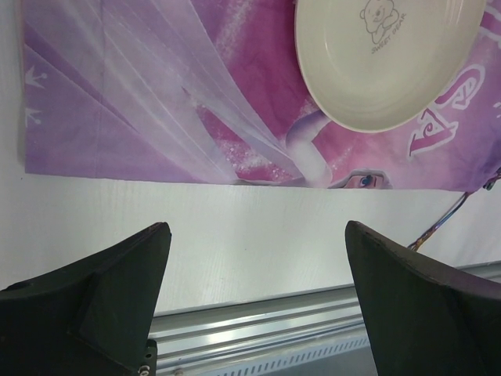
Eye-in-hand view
For the plate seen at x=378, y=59, what's the left/right correction for the gripper?
a) right 11.7 centimetres
b) left 11.7 centimetres

a)

